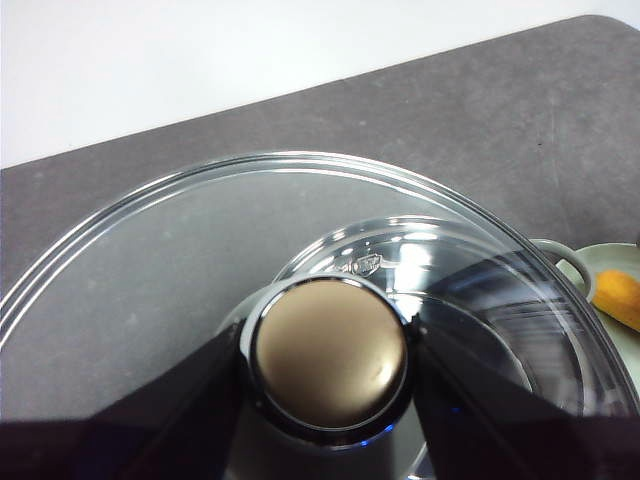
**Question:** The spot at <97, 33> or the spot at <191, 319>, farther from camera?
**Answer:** spot at <97, 33>

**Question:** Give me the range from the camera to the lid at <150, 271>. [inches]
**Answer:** 7

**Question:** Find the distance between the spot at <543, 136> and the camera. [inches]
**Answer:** 26

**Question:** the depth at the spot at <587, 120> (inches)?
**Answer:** 26

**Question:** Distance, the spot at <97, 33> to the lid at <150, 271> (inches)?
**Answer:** 21

